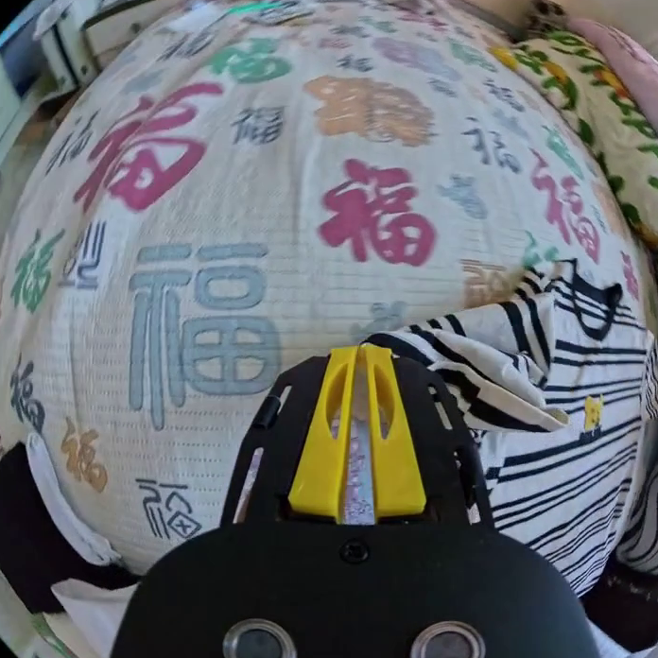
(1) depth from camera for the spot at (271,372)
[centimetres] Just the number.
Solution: 21.6
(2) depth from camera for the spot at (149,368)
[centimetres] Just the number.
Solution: 20.0
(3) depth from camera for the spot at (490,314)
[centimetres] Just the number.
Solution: 23.7
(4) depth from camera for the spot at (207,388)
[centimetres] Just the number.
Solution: 20.6
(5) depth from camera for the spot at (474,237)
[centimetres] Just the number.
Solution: 26.7
